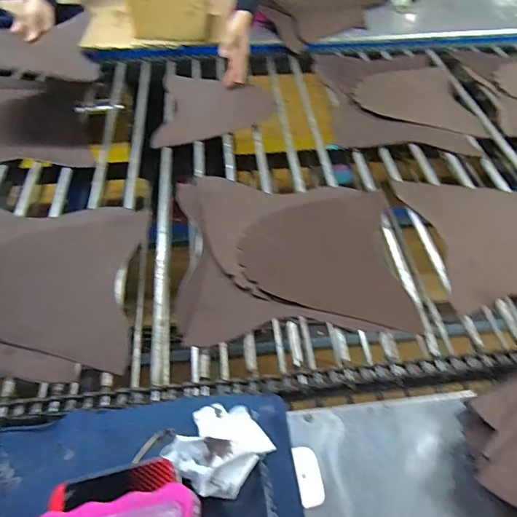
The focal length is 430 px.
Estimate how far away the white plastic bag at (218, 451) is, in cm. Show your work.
Edges: (244, 406), (183, 478)
True size: about 9.3 cm
Apparent size = sqrt((244 - 183)^2 + (478 - 406)^2) = 94 px
Distance from the camera = focal length * true size / apparent size = 430 * 9.3 / 94 = 42.5 cm
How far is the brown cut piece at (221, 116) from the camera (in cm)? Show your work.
Edges: (166, 91), (275, 104)
True size: about 22.9 cm
Apparent size = sqrt((275 - 166)^2 + (104 - 91)^2) = 110 px
Distance from the camera = focal length * true size / apparent size = 430 * 22.9 / 110 = 89.5 cm
